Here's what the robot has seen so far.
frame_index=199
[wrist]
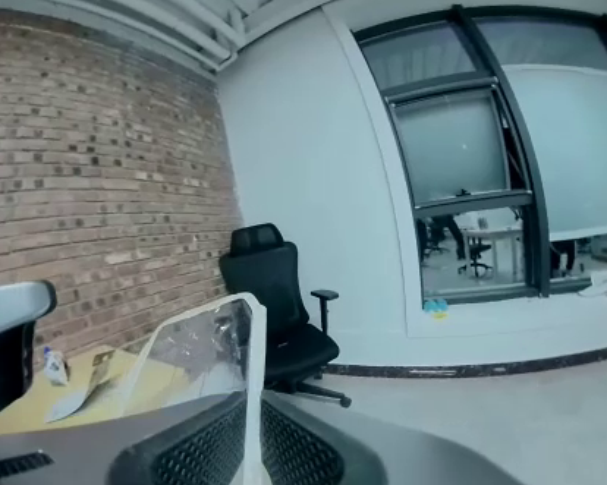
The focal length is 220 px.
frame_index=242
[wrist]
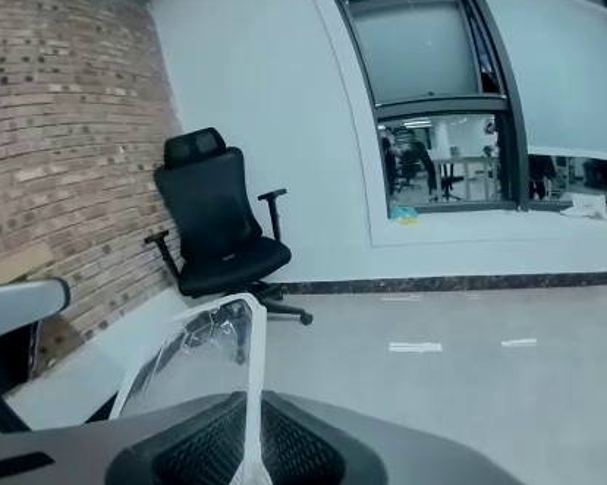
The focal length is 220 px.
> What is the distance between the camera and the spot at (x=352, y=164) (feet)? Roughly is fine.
4 feet or so.
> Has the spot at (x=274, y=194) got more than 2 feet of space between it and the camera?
Yes
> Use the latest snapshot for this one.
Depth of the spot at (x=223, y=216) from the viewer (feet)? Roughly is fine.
Roughly 4 feet.
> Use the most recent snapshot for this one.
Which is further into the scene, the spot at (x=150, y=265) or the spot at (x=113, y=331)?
It's the spot at (x=150, y=265).
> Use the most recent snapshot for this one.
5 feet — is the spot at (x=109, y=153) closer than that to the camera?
Yes
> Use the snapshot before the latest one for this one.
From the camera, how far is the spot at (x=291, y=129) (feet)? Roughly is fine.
It's 5 feet away.
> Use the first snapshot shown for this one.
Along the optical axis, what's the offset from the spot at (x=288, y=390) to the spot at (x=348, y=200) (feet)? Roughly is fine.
The spot at (x=348, y=200) sits 1 foot further back.
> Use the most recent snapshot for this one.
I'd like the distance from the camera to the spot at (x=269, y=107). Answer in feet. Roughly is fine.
It's about 4 feet away.
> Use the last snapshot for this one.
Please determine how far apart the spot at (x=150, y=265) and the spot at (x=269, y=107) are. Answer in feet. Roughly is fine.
The distance is about 4 feet.
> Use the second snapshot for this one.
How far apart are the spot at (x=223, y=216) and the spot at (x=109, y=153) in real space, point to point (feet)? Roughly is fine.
Best guess: 2 feet.
